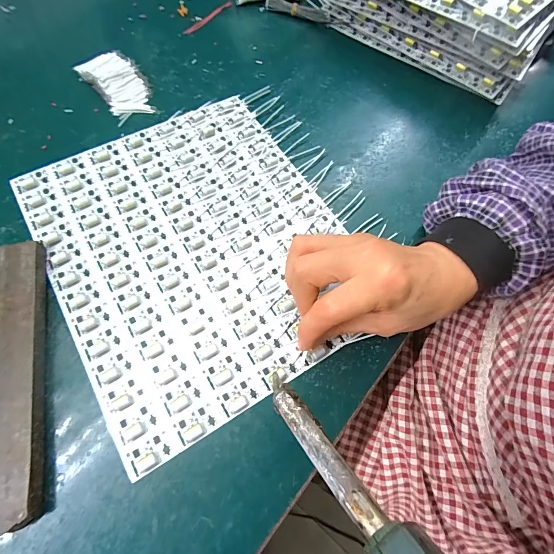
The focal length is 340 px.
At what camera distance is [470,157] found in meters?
0.360

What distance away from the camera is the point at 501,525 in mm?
274

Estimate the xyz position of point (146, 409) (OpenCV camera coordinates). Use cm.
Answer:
(-9.3, 9.5, 24.6)

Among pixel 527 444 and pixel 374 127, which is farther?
pixel 374 127

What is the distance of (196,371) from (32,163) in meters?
0.266

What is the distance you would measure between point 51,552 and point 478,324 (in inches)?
14.24

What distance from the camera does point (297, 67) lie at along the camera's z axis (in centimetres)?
41.0

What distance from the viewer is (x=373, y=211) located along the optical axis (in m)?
0.326

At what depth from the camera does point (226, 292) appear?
0.939ft

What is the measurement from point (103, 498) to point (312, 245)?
21.5cm

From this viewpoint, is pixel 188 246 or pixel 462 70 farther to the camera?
pixel 462 70

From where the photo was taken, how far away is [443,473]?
310 mm

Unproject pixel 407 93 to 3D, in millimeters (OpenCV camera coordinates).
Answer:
(151, -214, 398)

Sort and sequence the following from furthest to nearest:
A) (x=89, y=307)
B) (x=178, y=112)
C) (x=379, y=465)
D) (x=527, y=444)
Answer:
(x=178, y=112)
(x=379, y=465)
(x=89, y=307)
(x=527, y=444)

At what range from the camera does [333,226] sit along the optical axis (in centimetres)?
31.6

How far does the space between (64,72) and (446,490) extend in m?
0.581

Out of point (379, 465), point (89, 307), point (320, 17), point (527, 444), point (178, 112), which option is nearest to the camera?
point (527, 444)

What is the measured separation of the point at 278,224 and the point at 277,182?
0.048 metres

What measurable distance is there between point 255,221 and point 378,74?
10.12 inches

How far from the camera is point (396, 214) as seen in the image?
327 mm

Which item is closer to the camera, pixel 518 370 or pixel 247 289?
pixel 518 370

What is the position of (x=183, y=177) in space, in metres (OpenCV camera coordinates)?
(-0.091, -0.097, 0.333)

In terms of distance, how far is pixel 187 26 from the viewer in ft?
1.428
